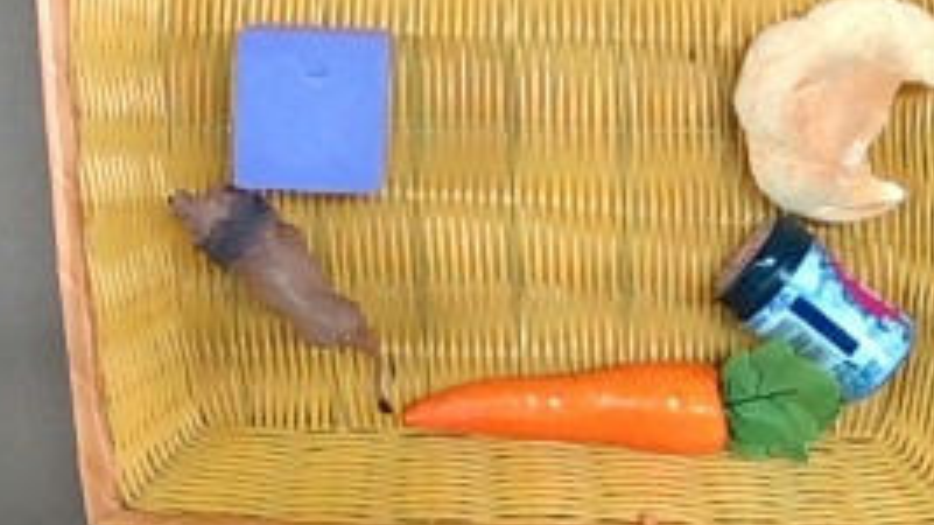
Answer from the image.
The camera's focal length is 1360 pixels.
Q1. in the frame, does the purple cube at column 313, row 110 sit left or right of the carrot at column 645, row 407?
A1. left

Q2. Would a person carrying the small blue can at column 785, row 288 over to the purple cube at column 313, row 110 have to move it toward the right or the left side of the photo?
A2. left

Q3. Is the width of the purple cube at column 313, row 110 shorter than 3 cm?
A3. no

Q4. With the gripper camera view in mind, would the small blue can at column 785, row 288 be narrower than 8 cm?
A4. yes

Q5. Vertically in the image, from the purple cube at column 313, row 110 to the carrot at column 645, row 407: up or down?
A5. down

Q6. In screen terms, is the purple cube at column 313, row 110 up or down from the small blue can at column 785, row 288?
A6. up

